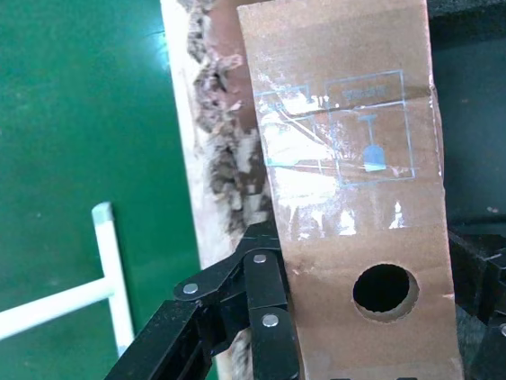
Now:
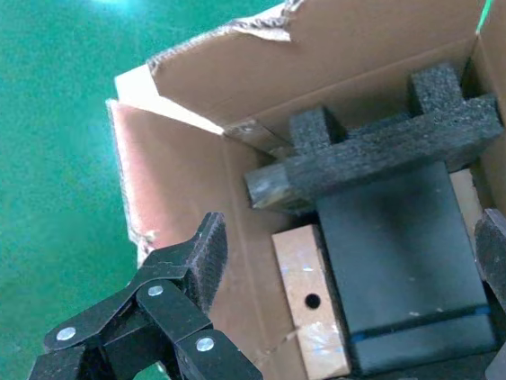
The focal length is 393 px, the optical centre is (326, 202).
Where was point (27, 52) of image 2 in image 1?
out of view
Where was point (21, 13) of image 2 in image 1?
out of view
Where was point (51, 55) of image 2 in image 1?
out of view
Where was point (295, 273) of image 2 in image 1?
hidden
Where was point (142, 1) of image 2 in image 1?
out of view
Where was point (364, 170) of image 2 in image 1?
out of view
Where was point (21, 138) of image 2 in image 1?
out of view
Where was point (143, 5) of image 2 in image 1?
out of view
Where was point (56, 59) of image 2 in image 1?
out of view
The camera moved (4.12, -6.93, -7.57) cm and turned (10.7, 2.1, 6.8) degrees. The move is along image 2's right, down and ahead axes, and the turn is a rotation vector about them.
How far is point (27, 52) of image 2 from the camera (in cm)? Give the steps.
In image 1: out of view, so can't triangulate
Depth by eye ~ 51.4 cm
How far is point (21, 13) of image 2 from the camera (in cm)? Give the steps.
In image 1: out of view, so can't triangulate
Depth by eye ~ 51.4 cm
